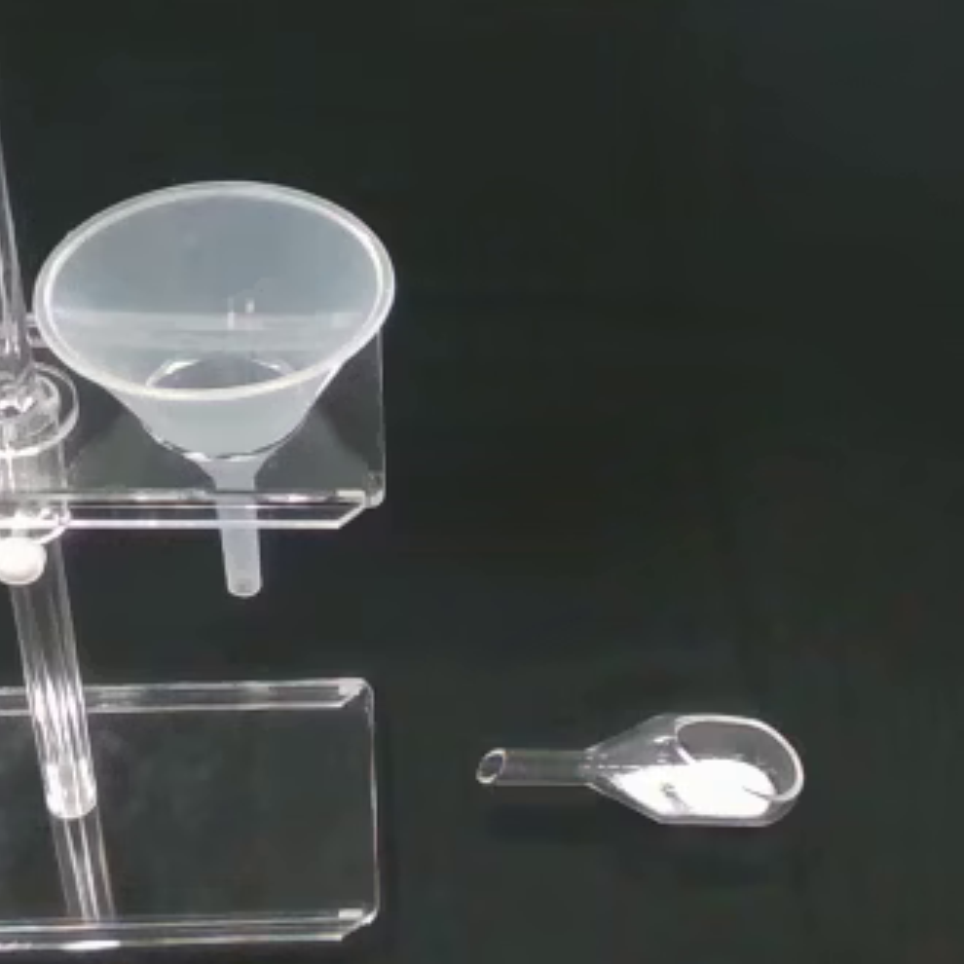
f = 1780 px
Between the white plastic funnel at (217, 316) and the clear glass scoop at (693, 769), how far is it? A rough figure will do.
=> About 24 centimeters apart.
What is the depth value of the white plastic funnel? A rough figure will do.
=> Maybe 48 centimeters.
